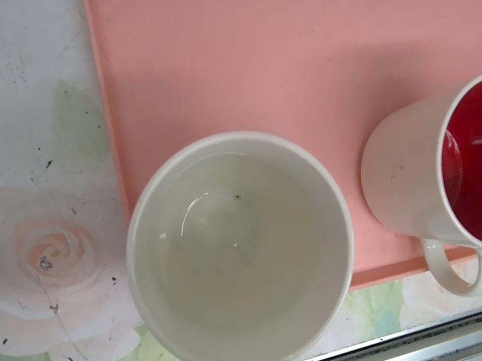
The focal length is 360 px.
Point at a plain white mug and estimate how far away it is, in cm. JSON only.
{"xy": [241, 253], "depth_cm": 22.9}
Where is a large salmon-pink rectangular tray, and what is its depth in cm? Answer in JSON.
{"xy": [286, 30], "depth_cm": 23.0}
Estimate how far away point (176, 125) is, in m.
0.215
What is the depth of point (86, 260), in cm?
21.0
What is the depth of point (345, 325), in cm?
25.4
